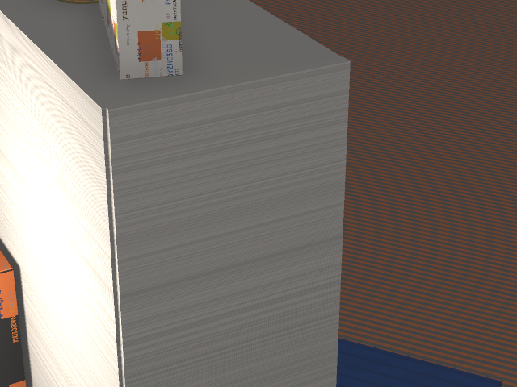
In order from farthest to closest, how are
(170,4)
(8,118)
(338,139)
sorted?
1. (8,118)
2. (338,139)
3. (170,4)

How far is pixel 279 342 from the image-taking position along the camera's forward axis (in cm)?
115.4

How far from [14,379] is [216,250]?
0.450 m

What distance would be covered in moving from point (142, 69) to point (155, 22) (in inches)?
1.74

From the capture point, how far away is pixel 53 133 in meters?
1.095

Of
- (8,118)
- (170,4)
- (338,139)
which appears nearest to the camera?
(170,4)

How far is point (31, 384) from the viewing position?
55.92 inches

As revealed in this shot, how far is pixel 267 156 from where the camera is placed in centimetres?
105.0

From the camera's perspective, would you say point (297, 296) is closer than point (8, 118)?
Yes

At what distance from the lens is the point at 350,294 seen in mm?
3129

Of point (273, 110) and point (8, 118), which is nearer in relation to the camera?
point (273, 110)

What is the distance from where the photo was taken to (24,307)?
1.364 meters

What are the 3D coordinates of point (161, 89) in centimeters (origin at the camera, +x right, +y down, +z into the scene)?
(-8.2, -8.9, 99.2)

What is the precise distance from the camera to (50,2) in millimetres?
1191

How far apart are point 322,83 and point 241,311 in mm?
234

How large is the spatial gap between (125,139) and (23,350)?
0.539 metres

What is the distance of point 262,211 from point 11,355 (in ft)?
1.512

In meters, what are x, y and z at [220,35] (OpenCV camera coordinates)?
(-0.036, -0.151, 1.109)

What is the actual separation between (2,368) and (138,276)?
16.46 inches

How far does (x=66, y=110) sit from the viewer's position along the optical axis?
1043 mm

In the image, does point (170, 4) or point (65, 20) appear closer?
point (170, 4)

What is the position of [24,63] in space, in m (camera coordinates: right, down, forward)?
(-0.227, -0.126, 1.131)

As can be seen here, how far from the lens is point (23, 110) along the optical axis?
1176 millimetres
